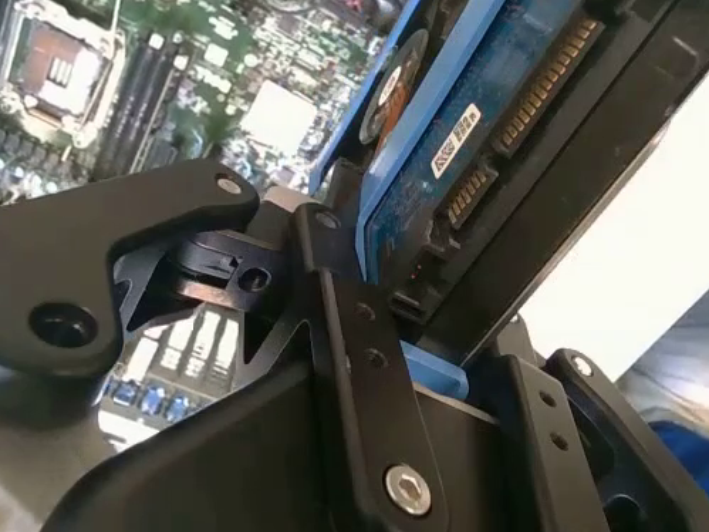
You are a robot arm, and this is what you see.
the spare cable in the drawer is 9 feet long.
Query: How much distance separates the camera from the point at column 260, row 231, in centimetres?
Result: About 11.3 cm from the camera.
Query: Find the distance between the point at column 604, row 76 and the camera. [centimetres]
Result: It's 8.5 cm away.
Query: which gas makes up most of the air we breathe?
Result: nitrogen makes up most of the air we breathe.
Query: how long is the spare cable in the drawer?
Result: the spare cable is 9 feet long.
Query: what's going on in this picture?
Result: a black gripper is up close to a computer part with a blue frame and gold contacts, with a green circuit board behind it.
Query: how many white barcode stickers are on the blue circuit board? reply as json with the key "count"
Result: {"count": 1}
